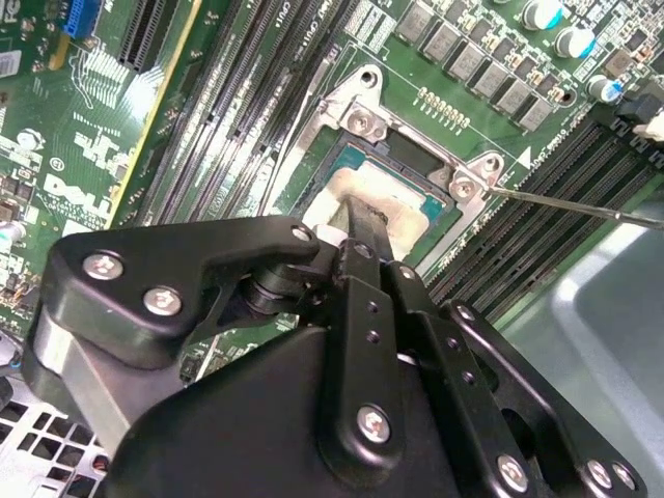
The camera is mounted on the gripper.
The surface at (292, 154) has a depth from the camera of 6.0 inches.
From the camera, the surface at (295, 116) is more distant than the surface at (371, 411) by 3.1 inches.
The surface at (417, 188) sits 6.1 inches from the camera.
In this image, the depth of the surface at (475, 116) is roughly 5.8 inches.
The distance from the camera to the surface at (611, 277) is 6.6 inches.
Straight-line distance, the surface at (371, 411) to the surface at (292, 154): 4.2 inches.
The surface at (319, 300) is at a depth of 4.5 inches.
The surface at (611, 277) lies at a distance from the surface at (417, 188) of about 3.6 inches.
